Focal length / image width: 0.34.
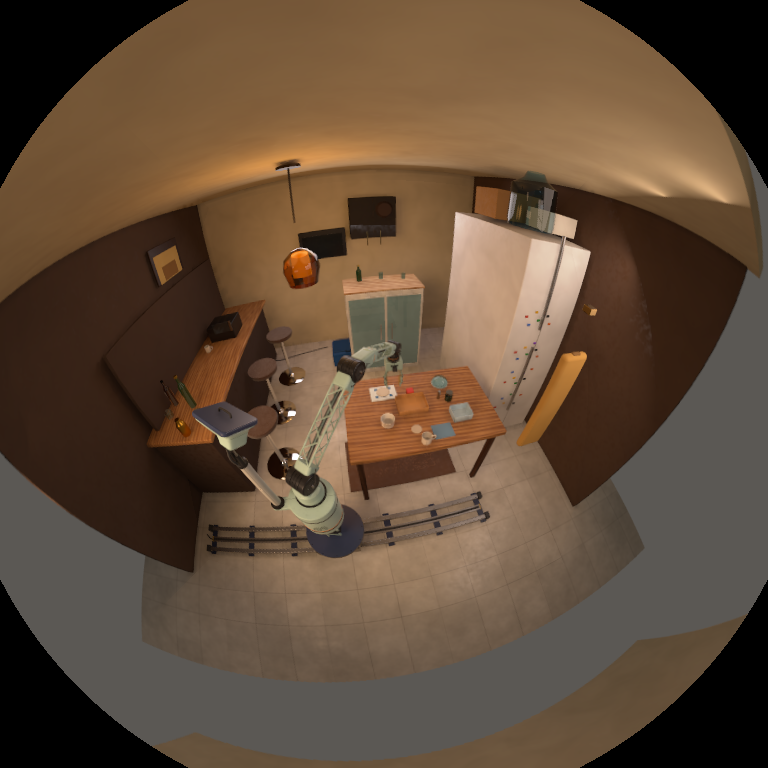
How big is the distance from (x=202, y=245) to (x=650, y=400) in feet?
17.097

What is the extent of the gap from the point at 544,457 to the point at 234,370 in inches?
138.13

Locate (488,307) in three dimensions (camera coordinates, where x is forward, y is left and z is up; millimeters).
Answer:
(2167, -952, 697)

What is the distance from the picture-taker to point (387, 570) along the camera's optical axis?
6.013 ft

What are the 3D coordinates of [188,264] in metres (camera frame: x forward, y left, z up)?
(2.384, 2.473, 1.511)

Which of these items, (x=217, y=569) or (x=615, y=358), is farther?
(x=217, y=569)

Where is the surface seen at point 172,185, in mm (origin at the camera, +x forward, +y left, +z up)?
(750, 1121, 1052)

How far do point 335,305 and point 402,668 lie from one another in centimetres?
457.4

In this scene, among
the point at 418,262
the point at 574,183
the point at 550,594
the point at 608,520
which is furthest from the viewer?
the point at 418,262

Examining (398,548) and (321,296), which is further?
(321,296)

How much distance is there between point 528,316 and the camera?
6.009 feet

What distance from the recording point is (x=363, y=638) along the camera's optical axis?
1.367 m

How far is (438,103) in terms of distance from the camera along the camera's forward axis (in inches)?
15.32

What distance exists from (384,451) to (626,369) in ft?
6.648

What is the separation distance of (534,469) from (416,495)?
54.24 inches

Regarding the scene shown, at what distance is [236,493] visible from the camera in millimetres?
2327

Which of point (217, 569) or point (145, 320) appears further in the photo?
point (217, 569)

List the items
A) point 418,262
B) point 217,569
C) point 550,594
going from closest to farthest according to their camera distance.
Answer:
point 550,594 < point 217,569 < point 418,262

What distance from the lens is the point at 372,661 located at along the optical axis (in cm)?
120.5

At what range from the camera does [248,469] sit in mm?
1028

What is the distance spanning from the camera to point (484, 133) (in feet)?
2.018

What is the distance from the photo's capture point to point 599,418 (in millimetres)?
1748

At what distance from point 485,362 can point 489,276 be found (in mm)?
831
